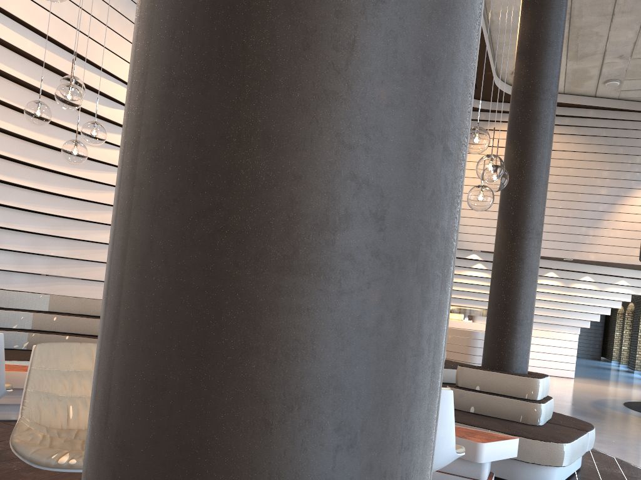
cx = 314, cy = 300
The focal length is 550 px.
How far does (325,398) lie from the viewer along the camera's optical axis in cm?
45

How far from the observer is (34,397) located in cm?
250

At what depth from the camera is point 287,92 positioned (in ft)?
1.45

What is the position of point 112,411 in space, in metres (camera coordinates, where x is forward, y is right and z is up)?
(0.49, -0.18, -0.10)

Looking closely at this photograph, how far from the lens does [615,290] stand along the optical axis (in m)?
13.0

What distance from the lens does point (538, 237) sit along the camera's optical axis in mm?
4547

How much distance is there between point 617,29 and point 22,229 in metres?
9.46

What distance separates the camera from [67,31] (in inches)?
170

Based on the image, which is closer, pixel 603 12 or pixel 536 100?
pixel 536 100

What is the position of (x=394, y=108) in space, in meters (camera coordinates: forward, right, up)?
(0.47, 0.07, 0.16)

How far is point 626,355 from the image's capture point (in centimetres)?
2177

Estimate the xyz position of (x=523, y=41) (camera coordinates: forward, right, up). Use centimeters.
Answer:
(464, 176, 217)

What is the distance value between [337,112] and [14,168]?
192 inches

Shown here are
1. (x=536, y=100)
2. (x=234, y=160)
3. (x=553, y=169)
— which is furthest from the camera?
(x=553, y=169)

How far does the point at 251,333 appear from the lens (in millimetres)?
441

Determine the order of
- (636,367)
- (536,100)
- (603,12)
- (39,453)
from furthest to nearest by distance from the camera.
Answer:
(636,367), (603,12), (536,100), (39,453)

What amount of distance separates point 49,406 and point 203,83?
248 centimetres

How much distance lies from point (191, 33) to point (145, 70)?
0.06 m

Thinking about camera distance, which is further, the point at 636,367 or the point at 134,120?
the point at 636,367

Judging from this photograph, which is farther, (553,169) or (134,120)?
(553,169)

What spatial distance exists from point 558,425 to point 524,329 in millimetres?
795

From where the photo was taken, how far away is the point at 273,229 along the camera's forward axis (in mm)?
441

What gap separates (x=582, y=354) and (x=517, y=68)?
25576mm
